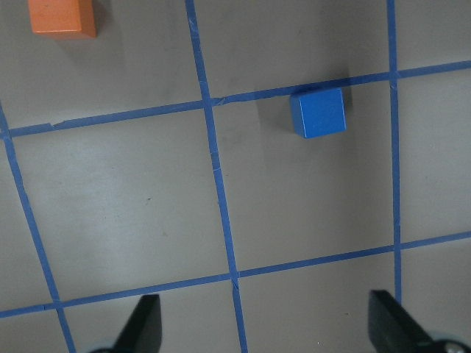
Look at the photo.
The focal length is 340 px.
Operator: How far forward is the blue block, measured from the fingertips along where the gripper points? (Unit: inches) Digits only.
Robot: 9.1
Operator: Operator question: how far should I jog the arm left/right and up/down to center on the blue block? (Unit: inches) Digits only. Use signs: + is right and up.
Robot: 3.1, 4.3
